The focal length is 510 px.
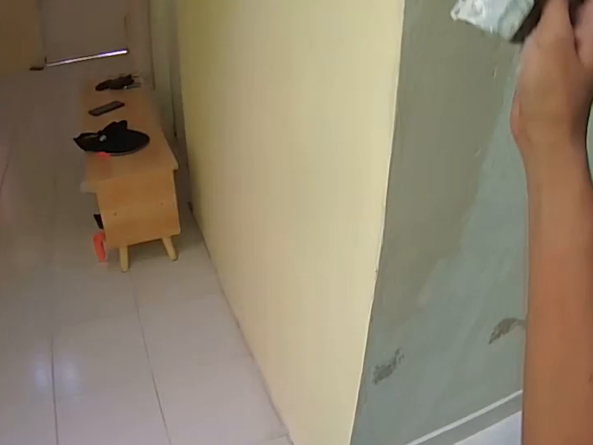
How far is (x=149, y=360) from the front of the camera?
4.633 ft

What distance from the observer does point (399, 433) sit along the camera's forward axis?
2.874 ft

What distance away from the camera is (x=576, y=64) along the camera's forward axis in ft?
0.846

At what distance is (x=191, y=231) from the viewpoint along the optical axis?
1.973m

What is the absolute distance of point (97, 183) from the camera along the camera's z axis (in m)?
1.576

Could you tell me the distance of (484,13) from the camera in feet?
0.920

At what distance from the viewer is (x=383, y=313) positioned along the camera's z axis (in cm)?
64.2

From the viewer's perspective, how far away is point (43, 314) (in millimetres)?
1530

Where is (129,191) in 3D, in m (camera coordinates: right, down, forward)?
(-0.544, -0.099, 1.574)

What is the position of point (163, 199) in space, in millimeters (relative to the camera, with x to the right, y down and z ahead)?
(-428, -74, 1590)

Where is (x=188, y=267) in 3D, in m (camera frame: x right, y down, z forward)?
(-0.391, 0.162, 1.798)

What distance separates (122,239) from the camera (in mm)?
1672
